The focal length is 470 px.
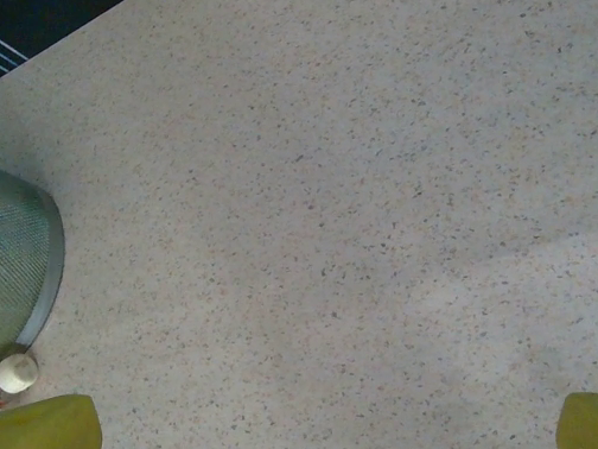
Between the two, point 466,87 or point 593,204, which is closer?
point 593,204

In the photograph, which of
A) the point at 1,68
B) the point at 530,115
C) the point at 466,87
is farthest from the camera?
the point at 1,68

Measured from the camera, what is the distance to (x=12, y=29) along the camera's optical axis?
0.564 m

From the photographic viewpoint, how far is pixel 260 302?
0.350 m

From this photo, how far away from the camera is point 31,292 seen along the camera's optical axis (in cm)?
42.6

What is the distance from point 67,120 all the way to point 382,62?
0.362 meters

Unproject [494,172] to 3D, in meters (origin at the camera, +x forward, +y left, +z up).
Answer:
(0.299, -0.128, 0.034)

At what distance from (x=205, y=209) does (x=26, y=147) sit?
11.35 inches

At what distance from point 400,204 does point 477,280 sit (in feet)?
0.243

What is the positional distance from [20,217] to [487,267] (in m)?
0.398

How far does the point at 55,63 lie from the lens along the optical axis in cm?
57.3

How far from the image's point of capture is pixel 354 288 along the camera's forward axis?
32.0 cm

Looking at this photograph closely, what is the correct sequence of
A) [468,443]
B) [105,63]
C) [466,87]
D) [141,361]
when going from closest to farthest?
[468,443] → [466,87] → [141,361] → [105,63]

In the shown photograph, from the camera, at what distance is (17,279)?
0.412 metres

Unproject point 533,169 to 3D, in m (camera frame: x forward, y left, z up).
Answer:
(0.288, -0.149, 0.035)

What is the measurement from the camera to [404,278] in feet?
1.003

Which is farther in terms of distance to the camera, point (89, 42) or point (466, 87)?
point (89, 42)

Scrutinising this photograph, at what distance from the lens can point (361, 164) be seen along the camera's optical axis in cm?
34.5

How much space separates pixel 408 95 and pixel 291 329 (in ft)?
0.630

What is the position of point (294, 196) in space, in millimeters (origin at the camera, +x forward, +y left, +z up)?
(364, 3, 21)

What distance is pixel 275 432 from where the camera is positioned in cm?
31.4

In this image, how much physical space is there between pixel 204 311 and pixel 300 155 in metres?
0.146

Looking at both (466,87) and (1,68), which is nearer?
(466,87)
